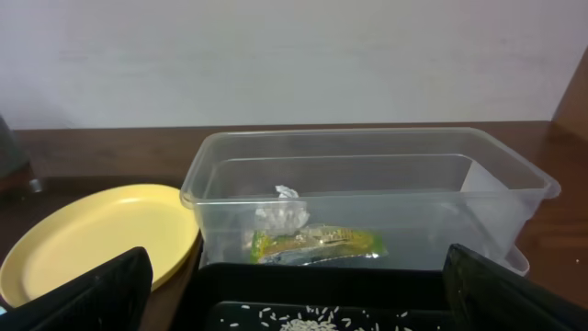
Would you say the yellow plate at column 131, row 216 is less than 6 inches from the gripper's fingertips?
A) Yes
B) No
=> B)
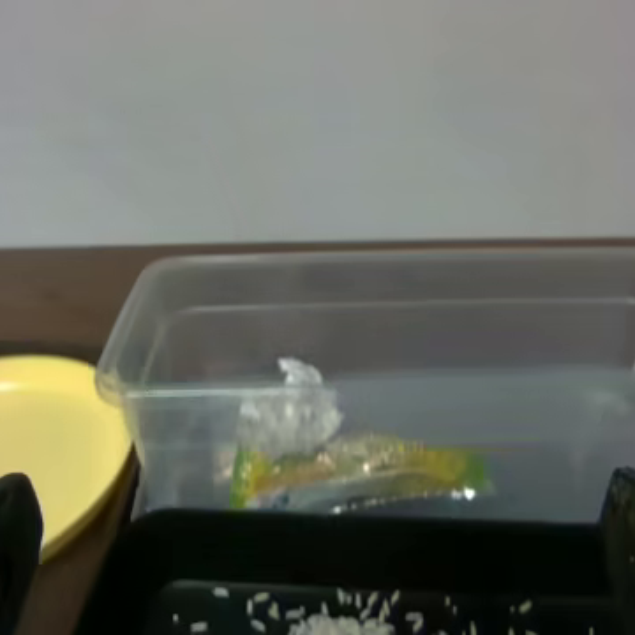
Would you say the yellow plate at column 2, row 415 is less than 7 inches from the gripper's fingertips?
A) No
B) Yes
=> A)
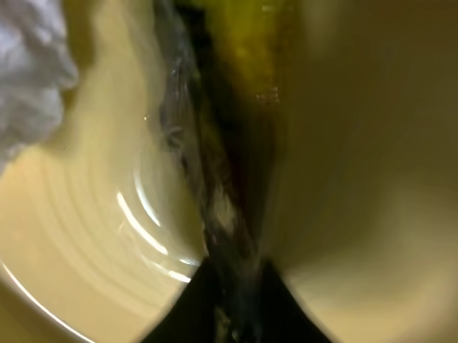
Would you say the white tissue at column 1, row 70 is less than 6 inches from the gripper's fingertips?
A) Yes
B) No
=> A)
